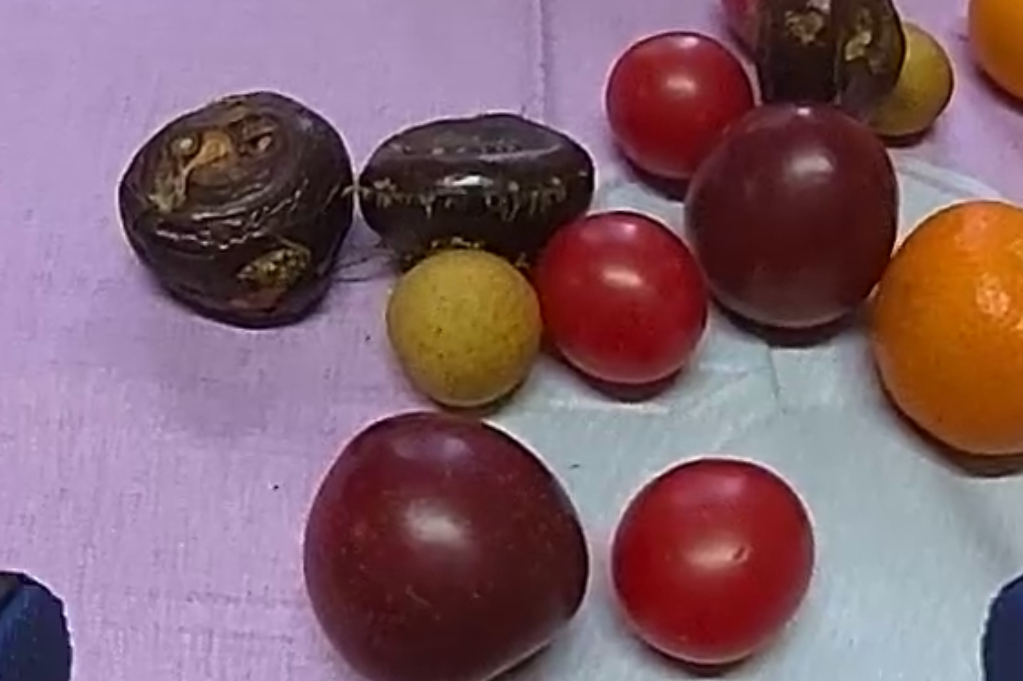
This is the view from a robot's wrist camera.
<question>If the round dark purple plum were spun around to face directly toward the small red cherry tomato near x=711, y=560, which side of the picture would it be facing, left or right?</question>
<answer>Right.</answer>
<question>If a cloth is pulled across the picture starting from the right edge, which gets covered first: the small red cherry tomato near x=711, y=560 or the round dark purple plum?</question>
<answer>The small red cherry tomato.</answer>
